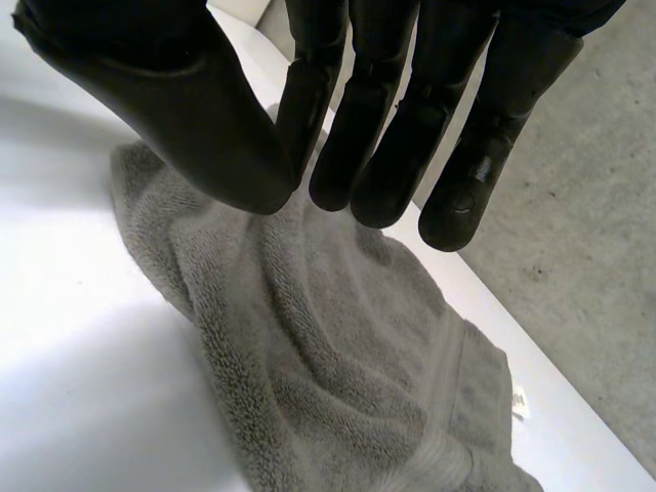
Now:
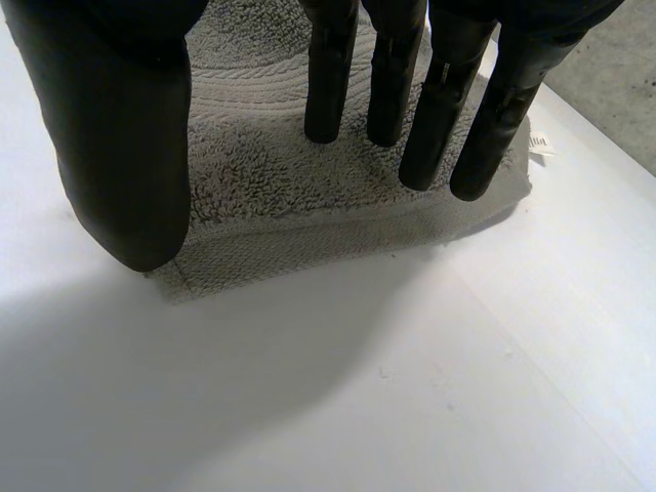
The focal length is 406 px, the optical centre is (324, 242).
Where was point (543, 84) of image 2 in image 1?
[454, 252]
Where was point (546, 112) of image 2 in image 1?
[451, 292]
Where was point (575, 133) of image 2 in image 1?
[474, 313]
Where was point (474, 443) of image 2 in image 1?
out of view
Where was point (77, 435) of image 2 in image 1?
out of view
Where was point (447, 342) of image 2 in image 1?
out of view
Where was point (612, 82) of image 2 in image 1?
[508, 262]
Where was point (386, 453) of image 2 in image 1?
out of view
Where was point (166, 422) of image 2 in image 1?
out of view
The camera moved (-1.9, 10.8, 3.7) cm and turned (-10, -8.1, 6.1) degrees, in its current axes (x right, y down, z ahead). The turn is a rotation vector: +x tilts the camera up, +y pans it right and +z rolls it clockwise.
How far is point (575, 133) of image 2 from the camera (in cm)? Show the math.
Same point in image 1: (474, 313)
Lens distortion: small
Without the rotation = (474, 313) rotated by (10, 8.1, -6.1) degrees = (544, 223)
Shift in y = 223 - 133 = 90 px
Pixels from centre = 223 - 242 = -19 px
Depth = (focal length * move down - pixels from centre * move ahead) / shift = (406 * 10.8 - (-19) * 3.7) / 90 = (4384.8 - (-70.3)) / 90 = 4455.1 / 90 = 49.5 cm
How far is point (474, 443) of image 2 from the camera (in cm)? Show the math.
Same point in image 1: out of view, so can't triangulate
Depth ~ 12.2 cm
